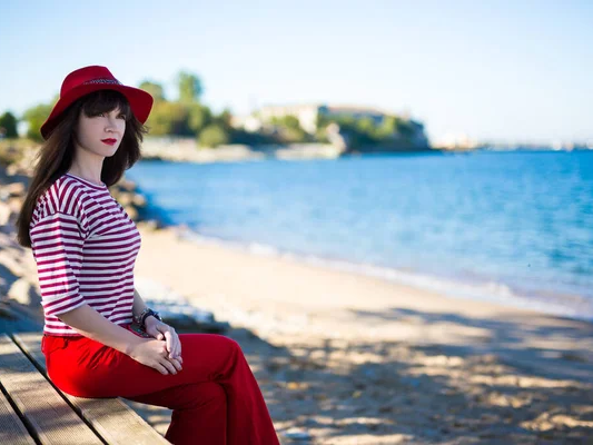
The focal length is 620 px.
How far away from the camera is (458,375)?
19.3 feet

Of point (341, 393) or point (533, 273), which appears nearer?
point (341, 393)

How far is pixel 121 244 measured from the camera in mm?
2320

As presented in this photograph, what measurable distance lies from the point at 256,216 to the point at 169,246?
1178 cm

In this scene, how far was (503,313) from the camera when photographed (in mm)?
9532

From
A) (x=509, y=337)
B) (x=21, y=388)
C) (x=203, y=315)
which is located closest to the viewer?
(x=21, y=388)

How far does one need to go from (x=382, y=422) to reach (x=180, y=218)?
75.5 feet

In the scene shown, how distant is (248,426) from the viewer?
7.66ft

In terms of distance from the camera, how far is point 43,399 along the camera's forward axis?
89.9 inches

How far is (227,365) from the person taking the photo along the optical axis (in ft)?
7.64

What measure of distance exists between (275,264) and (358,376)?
28.9 ft

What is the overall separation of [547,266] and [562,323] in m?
6.05

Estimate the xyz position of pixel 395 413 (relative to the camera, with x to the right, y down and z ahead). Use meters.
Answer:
(0.76, 1.47, 4.77)

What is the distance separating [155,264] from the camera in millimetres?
13127

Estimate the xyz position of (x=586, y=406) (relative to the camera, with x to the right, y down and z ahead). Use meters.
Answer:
(2.39, 1.52, 5.13)

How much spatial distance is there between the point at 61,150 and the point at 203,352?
37.1 inches

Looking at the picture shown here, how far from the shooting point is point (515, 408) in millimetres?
5002

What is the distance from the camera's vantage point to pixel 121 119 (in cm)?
248

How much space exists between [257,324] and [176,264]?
628 centimetres

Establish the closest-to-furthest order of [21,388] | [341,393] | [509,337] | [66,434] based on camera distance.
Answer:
[66,434]
[21,388]
[341,393]
[509,337]

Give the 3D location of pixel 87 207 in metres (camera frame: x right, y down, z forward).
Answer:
(-0.75, -0.05, 2.22)

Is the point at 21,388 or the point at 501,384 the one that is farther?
the point at 501,384
